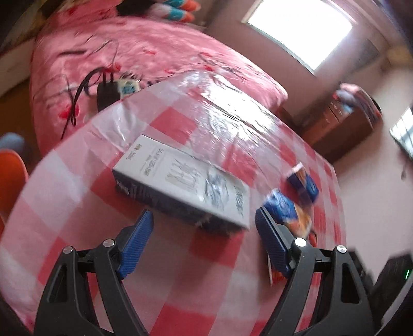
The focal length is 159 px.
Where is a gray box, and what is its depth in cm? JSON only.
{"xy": [180, 181], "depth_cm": 13.3}
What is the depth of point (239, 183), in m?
0.167
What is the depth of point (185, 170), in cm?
14.4
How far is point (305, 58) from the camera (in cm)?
161.7
